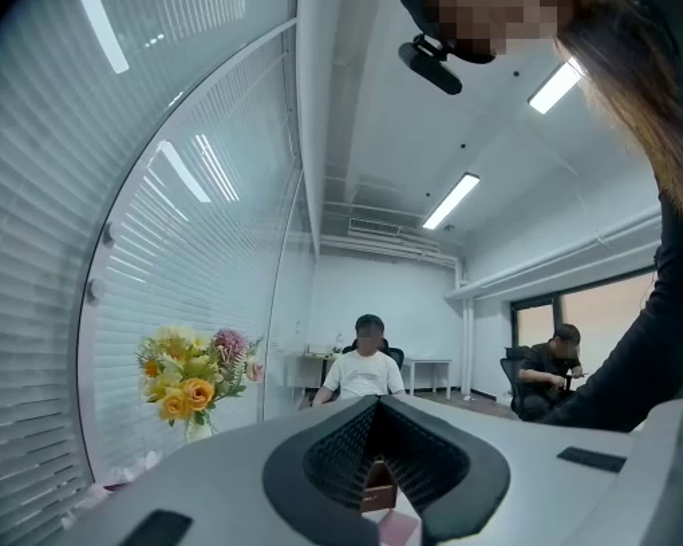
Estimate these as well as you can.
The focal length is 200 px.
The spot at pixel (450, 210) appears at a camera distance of 246.1 cm.
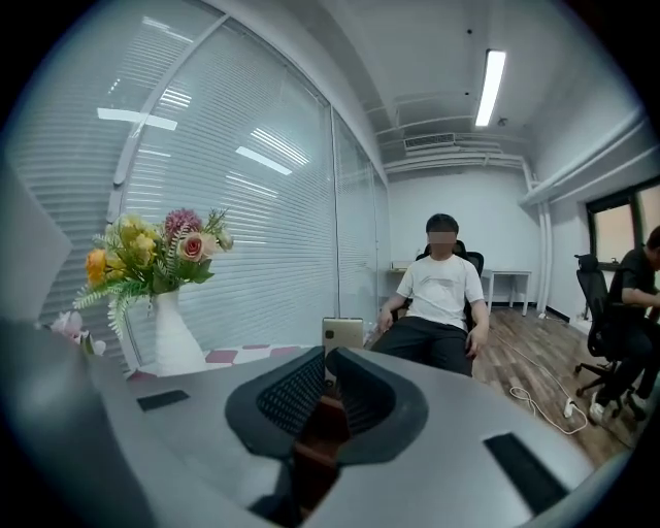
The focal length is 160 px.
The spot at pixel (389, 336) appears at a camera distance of 77.4 cm.
